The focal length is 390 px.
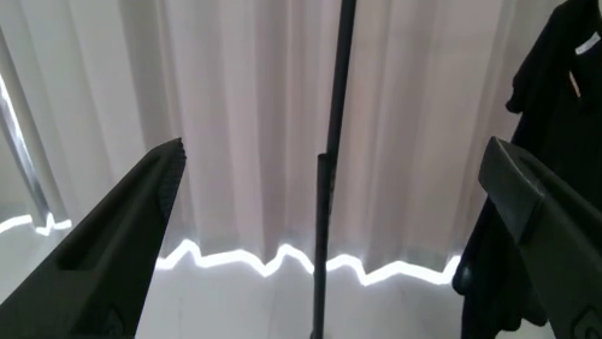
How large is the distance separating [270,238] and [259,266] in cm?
9.8

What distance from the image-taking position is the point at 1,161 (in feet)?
4.179

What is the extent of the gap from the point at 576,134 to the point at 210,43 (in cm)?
78.1

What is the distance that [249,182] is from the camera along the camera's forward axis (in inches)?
46.85

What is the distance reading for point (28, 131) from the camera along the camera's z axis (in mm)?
1146

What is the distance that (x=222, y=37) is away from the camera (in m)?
0.948

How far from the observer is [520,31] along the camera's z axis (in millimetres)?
924

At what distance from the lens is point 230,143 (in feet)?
3.714

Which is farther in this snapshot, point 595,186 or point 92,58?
point 92,58

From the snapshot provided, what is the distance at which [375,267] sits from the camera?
1346 mm

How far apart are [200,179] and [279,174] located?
24.9 centimetres

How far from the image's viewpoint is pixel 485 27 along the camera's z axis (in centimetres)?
89.3

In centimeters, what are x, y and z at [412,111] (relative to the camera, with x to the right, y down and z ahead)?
(29.5, -15.5, 104.0)

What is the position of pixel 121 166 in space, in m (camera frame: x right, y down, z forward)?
(-0.540, -0.008, 1.172)

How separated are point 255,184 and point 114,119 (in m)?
0.436

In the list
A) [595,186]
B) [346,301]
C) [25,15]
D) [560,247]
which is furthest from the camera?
[346,301]

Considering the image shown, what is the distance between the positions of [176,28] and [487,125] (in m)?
0.837

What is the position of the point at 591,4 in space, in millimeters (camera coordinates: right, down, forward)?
(394, -225, 521)

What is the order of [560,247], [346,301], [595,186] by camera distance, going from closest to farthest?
1. [560,247]
2. [595,186]
3. [346,301]

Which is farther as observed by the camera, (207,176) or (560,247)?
(207,176)

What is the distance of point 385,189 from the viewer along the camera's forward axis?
47.16 inches

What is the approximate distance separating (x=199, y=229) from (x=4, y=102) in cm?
68.5

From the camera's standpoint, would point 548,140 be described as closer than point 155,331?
Yes
